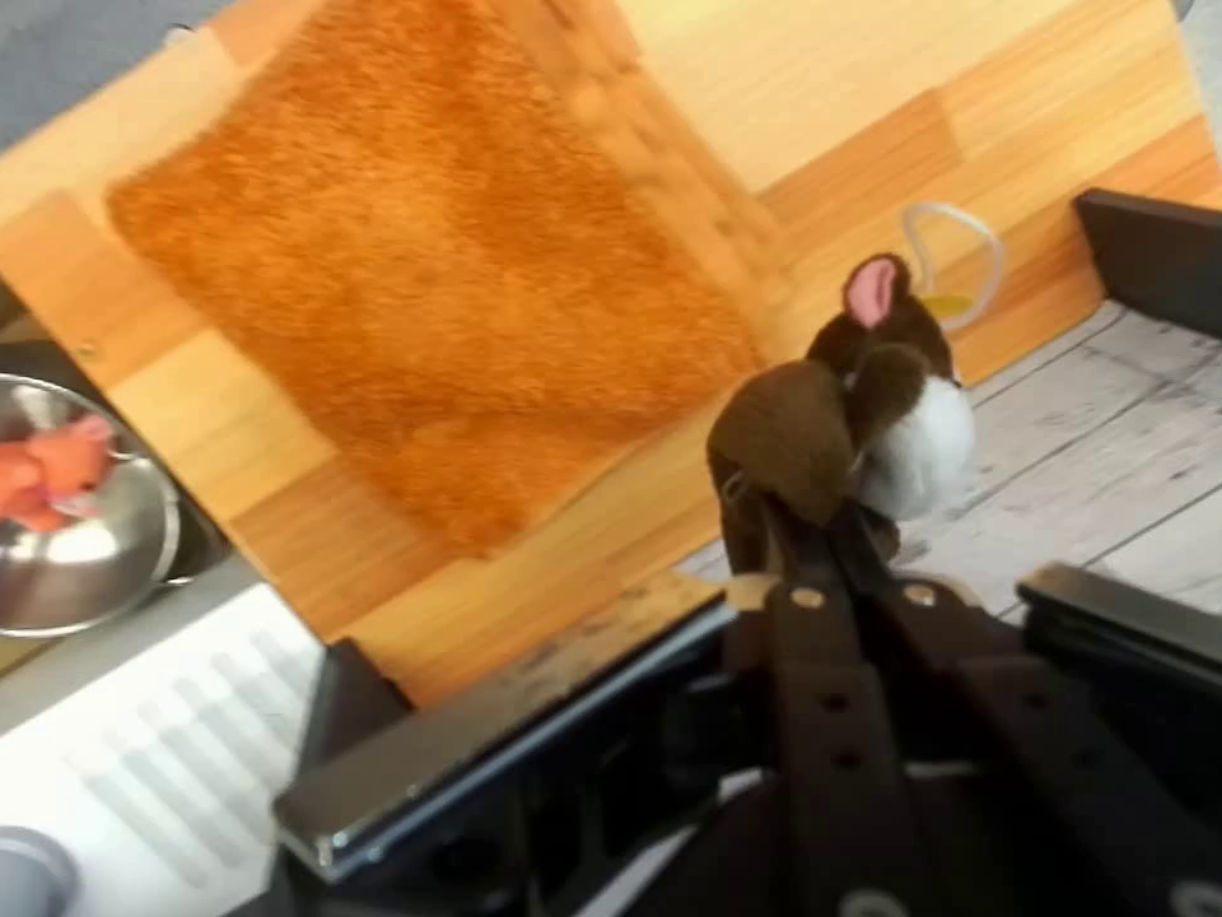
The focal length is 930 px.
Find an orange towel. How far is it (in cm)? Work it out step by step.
Location: (397, 227)
Endpoints: (265, 74), (606, 464)
Span in pixels = √((606 - 265)² + (464 - 74)²) = 518 px
Actual span ≈ 16.5 cm
Distance from the camera = focal length × actual span / span in pixels = 930 × 16.5 / 518 = 29.6 cm
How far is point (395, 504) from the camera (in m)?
0.335
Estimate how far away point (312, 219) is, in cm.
29.2
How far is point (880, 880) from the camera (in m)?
0.071
